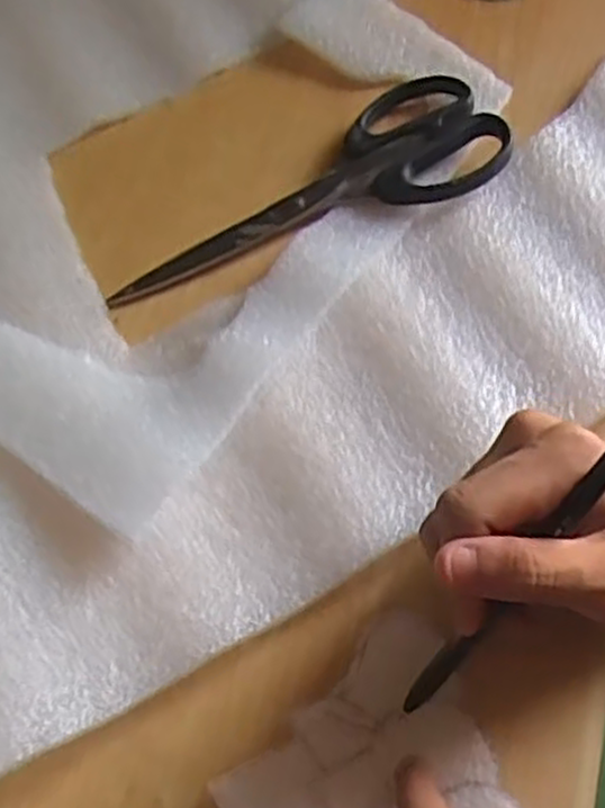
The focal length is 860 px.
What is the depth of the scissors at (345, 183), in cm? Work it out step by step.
Edges: (106, 299), (504, 168)
True size across the view ≈ 19.8 cm
Apparent size = sqrt((504 - 106)^2 + (299 - 168)^2) = 419 px
Distance from the camera = focal length * true size / apparent size = 860 * 19.8 / 419 = 40.6 cm
